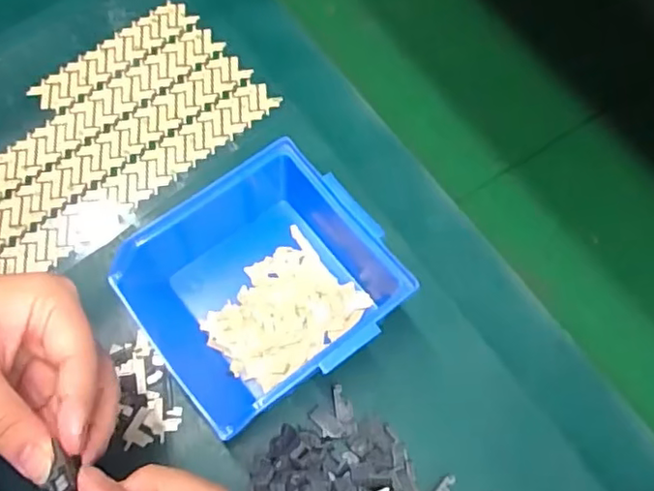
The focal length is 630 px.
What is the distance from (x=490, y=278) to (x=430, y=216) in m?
0.058

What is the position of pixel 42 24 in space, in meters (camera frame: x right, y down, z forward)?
(-0.222, -0.172, 0.482)

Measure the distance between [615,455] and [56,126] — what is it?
0.424m

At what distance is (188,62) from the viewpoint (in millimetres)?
474

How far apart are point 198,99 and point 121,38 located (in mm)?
81

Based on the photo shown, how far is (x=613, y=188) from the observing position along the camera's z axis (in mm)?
474

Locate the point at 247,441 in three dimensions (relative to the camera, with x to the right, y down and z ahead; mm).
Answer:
(-48, 117, 368)

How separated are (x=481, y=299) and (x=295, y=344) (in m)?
0.122

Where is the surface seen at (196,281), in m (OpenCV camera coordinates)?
(-0.084, 0.023, 0.401)

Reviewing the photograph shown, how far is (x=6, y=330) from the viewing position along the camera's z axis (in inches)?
9.43

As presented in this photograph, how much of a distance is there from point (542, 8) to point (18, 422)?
0.567 m

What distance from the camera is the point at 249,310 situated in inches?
15.45

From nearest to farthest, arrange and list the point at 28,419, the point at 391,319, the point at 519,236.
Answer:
the point at 28,419, the point at 391,319, the point at 519,236

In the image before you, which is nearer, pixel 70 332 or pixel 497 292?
pixel 70 332

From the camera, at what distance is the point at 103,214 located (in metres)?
0.420

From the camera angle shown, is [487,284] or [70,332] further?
[487,284]

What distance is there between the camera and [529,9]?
0.610 metres

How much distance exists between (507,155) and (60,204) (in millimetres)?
319

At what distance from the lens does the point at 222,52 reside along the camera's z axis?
1.570 feet

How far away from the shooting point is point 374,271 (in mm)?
409

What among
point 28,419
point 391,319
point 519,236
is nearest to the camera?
point 28,419

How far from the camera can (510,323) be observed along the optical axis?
1.318ft

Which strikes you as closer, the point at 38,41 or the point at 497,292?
the point at 497,292
